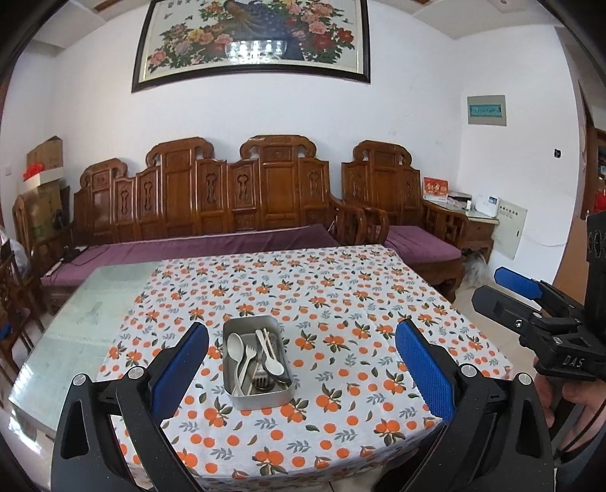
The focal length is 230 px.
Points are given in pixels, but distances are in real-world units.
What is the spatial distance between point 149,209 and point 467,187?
8.831 feet

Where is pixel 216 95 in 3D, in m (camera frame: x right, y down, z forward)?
(-0.603, -1.131, 1.255)

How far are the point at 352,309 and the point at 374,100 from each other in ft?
5.433

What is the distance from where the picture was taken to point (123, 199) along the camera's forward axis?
131.2 cm

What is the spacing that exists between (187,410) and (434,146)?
91.40 inches

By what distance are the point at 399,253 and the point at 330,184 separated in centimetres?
77.5

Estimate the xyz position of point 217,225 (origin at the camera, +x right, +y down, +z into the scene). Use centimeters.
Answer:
(-57.7, -21.8, 149.4)

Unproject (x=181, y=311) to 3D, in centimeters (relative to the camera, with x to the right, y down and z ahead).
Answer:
(-34.4, 15.4, 58.8)

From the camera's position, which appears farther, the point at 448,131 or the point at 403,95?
the point at 448,131

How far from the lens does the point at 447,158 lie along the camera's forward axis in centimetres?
172.3

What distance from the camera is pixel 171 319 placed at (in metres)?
0.550

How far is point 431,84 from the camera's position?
4.656ft

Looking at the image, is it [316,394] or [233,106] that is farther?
[233,106]

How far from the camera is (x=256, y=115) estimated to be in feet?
4.518

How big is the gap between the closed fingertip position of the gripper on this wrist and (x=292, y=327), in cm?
45.4

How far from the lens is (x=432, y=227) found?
1595 millimetres

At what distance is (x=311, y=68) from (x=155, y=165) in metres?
1.320

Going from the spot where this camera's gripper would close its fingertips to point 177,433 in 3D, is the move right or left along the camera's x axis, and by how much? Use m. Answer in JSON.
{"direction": "left", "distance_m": 0.217}

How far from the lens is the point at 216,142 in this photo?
1.399 meters

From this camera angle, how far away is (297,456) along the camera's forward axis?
0.269 metres

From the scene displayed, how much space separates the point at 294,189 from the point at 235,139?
555 millimetres

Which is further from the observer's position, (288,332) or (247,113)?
(247,113)

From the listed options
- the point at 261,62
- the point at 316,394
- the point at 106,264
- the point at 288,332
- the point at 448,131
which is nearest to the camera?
the point at 316,394

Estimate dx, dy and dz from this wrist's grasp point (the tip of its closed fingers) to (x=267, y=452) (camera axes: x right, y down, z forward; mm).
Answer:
(-55, 277, 142)

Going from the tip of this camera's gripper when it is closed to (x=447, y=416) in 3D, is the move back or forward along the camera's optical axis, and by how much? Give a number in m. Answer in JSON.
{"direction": "back", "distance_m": 0.076}

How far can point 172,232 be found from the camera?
4.720 ft

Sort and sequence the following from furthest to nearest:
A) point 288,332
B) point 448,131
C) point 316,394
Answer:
1. point 448,131
2. point 288,332
3. point 316,394
